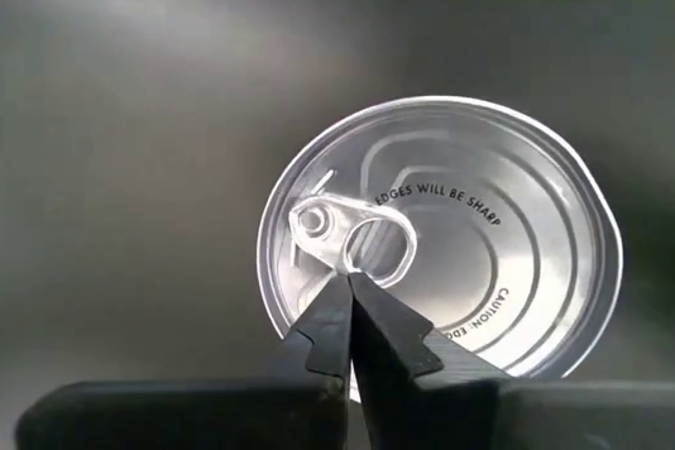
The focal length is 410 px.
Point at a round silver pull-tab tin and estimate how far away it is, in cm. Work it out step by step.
Pixel: (449, 159)
Opposite edges: (270, 198), (621, 259)
Size in the image = sqrt((621 - 270)^2 + (259 - 198)^2) = 356 px
Physical size: about 11.1 cm
Distance from the camera = focal length * physical size / size in the image = 410 * 11.1 / 356 = 12.8 cm
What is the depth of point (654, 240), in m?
0.122
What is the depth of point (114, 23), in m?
0.136
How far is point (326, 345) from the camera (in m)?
0.067
